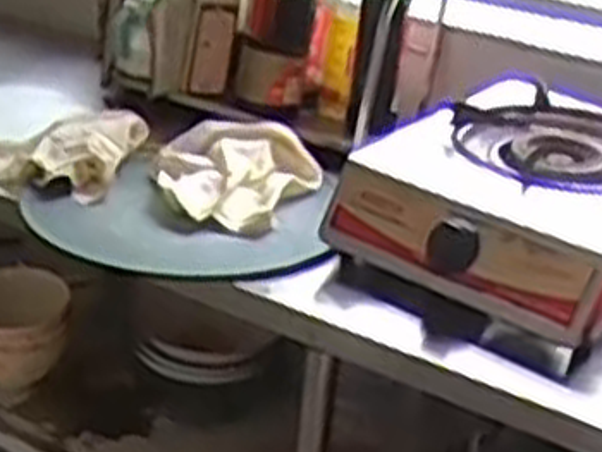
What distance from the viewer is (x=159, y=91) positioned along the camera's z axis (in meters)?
1.565

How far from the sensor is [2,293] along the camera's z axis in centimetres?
152.9

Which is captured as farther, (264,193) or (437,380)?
(264,193)

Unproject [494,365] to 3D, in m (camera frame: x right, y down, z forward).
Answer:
(0.172, 0.125, 1.128)

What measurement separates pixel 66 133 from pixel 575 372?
2.000 feet

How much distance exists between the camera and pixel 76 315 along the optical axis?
1577 millimetres

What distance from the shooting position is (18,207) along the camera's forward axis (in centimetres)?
131.9

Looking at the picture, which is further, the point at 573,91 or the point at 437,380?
the point at 573,91

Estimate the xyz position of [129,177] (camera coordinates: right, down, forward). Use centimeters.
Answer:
(-19.1, -5.4, 138.7)

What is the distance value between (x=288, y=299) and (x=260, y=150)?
0.240m

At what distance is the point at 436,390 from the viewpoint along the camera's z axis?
1.137m

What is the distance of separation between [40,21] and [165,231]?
2.337ft

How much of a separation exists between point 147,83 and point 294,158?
0.868ft

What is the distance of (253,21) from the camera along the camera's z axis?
1.509 metres

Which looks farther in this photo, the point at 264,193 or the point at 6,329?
the point at 6,329

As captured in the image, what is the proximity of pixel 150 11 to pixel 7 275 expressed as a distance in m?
0.374

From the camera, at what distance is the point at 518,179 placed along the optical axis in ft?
4.062

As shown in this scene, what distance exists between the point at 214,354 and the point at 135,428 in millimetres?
151

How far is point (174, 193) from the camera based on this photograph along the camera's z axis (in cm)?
131.8

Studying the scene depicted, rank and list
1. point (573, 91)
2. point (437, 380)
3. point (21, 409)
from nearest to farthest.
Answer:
point (437, 380)
point (573, 91)
point (21, 409)

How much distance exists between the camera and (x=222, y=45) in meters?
1.534

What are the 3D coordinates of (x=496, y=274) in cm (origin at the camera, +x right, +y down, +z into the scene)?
(17.5, 4.4, 114.6)

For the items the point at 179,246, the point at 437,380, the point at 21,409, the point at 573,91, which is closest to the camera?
the point at 437,380
